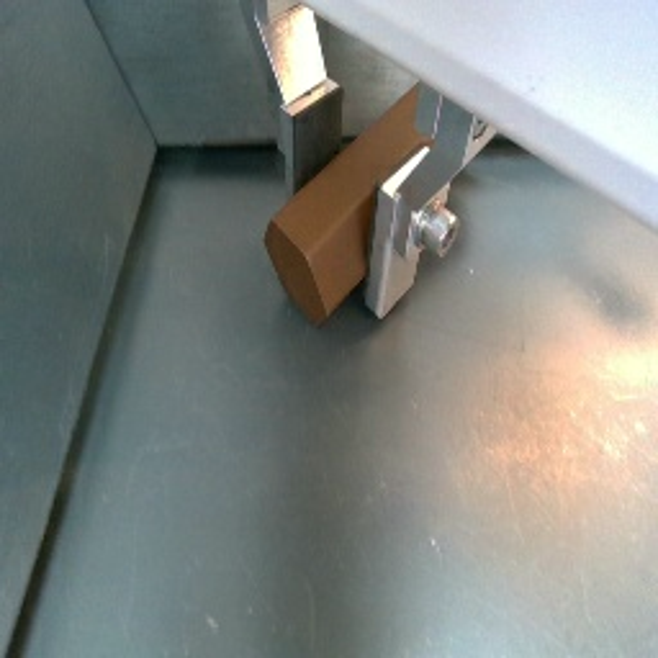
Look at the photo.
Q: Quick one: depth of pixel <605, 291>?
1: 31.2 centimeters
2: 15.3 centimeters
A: 2
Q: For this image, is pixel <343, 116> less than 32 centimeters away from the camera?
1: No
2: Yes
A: 2
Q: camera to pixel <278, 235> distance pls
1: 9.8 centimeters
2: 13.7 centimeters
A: 2
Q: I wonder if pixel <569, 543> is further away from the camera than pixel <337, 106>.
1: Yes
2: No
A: 2
